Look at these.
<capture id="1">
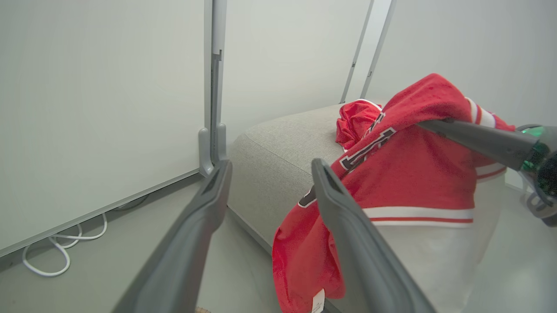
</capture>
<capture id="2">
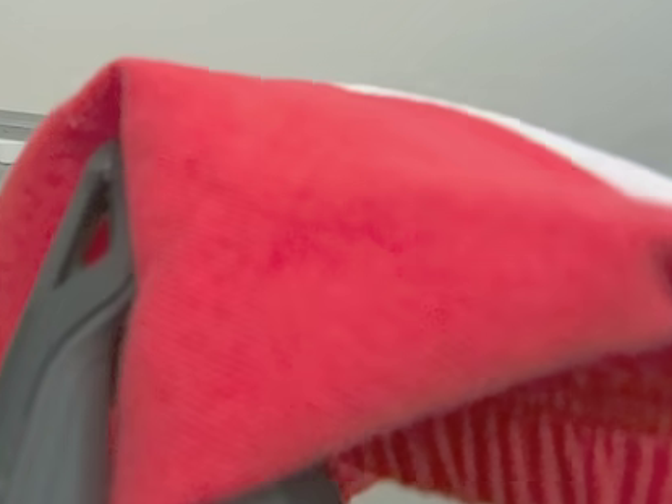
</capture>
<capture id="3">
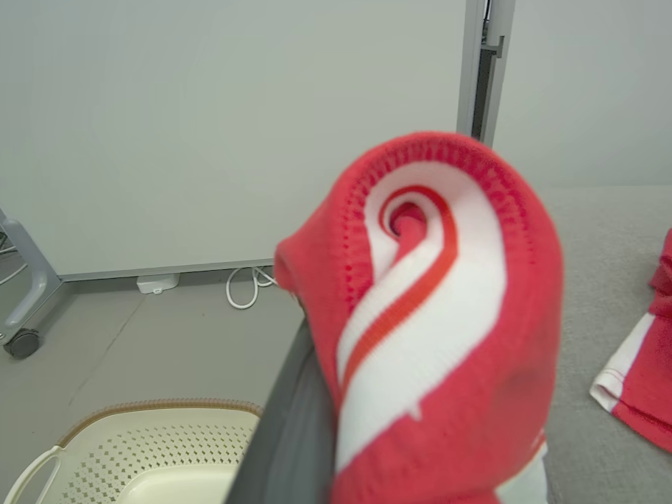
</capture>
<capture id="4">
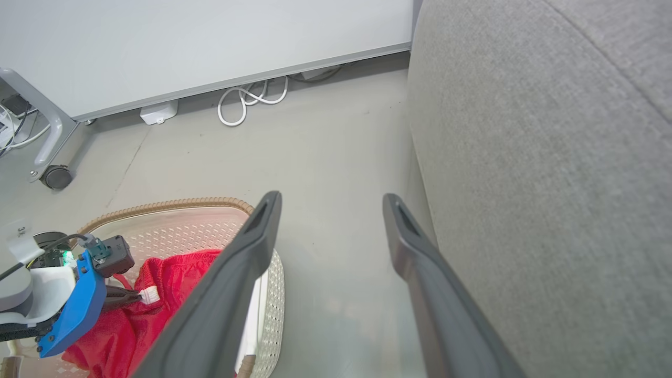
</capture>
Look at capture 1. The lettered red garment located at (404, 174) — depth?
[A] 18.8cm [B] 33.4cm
A
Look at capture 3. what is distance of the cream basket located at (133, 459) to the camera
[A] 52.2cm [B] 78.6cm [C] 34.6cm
A
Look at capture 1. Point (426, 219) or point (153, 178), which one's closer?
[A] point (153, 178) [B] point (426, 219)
B
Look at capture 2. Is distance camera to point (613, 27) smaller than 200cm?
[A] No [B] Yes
B
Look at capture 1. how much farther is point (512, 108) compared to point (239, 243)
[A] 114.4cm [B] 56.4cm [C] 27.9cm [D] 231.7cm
C
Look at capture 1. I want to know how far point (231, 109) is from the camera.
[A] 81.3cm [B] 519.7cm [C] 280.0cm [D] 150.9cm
A
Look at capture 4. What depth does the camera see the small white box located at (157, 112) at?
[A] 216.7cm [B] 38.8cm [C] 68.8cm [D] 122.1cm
C
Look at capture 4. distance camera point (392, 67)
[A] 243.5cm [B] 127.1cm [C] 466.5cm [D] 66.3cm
D
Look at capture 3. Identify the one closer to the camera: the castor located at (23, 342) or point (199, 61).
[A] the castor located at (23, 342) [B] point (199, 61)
B
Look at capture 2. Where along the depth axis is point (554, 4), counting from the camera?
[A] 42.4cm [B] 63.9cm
B
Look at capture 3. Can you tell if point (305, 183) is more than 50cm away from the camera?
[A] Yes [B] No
A
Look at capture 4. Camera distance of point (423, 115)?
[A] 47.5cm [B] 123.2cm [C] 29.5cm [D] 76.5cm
C
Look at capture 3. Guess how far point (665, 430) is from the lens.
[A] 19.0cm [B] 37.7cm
A
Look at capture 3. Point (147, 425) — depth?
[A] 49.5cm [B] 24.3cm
A
